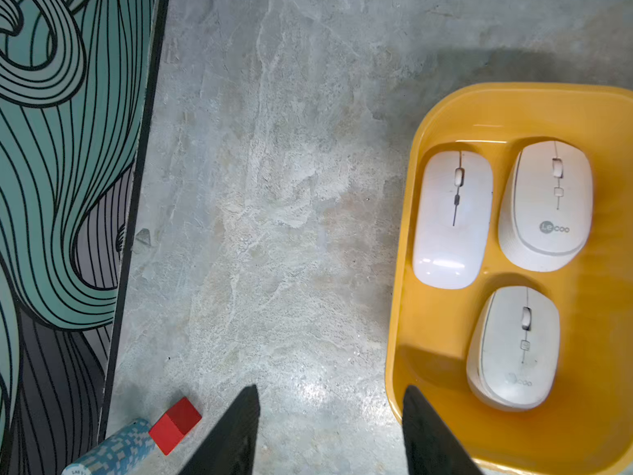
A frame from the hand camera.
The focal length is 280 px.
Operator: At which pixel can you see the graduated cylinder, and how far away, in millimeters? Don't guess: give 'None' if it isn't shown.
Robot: None
Operator: Say the depth of pixel (x=419, y=248). (in millimeters)
Robot: 222
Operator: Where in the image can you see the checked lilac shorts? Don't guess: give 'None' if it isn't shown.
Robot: None
